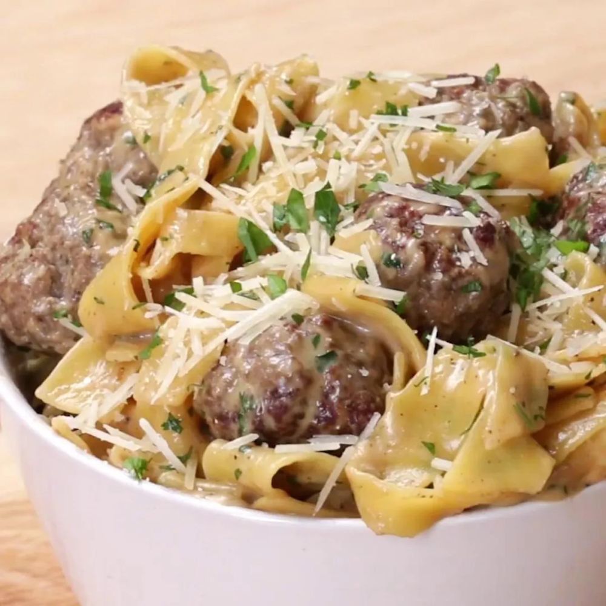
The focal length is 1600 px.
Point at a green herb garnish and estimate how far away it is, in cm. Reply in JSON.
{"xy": [326, 209], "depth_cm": 34.7}
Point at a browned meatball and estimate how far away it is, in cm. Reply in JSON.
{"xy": [297, 382], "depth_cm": 32.1}
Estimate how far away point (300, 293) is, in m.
0.329
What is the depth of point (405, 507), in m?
0.308
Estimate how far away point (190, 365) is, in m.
0.331
